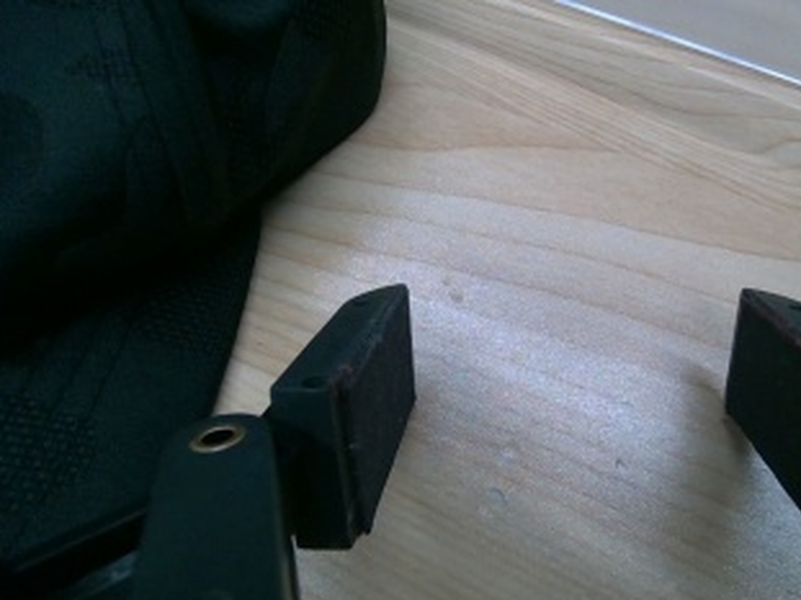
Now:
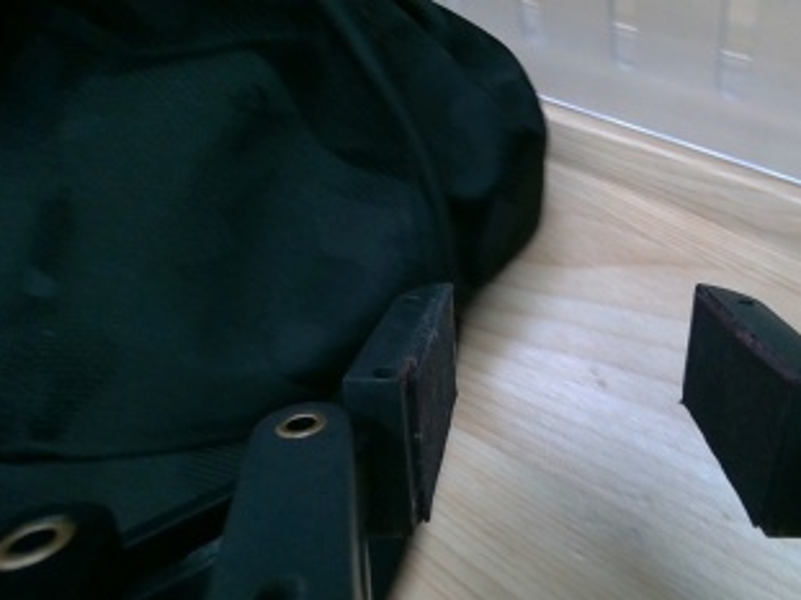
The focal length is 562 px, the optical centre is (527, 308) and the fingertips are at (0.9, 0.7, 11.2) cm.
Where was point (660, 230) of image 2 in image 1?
[537, 105]
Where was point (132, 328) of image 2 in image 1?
out of view
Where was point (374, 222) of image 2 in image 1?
[56, 39]
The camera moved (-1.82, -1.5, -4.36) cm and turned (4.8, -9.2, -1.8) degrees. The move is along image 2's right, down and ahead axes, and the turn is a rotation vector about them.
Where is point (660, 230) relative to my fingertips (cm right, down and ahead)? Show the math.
Same point in image 1: (537, 105)
Lens distortion: small
Corrected for the turn = (537, 105) rotated by (-4.8, 9.2, 1.8) degrees = (633, 156)
Parallax in y = 156 - 230 = -74 px
Pixels from centre = 156 - 308 = -152 px
Depth = (focal length · move down - pixels from centre · move ahead) / parallax = (562 · (-1.5) - (-152) · (-4.36)) / (-74) = (-843 - 662.72) / (-74) = -1505.72 / (-74) = 20.3 cm
Right of the camera = (x - centre x) · depth / focal length = (660 - 527) · 20.3 / 562 = 4.8 cm
Down from the camera = (y - centre y) · depth / focal length = (230 - 308) · 20.3 / 562 = -2.8 cm
Offset = (right, down, depth) - fingertips = (4.8, -2.8, 20.3) - (0.9, 0.7, 11.2) = (3.9, -3.5, 9.1) cm
Between the fingers? no
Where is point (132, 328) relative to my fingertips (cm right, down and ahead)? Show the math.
Same point in image 1: out of view, so can't triangulate
Depth ≈ 14.3 cm
Right of the camera = (x - centre x) · depth / focal length = (132 - 527) · 14.3 / 562 = -10.1 cm
Down from the camera = (y - centre y) · depth / focal length = (328 - 308) · 14.3 / 562 = 0.5 cm
Offset = (right, down, depth) - fingertips = (-10.1, 0.5, 14.3) - (0.9, 0.7, 11.2) = (-11.0, -0.2, 3.1) cm
Between the fingers? no
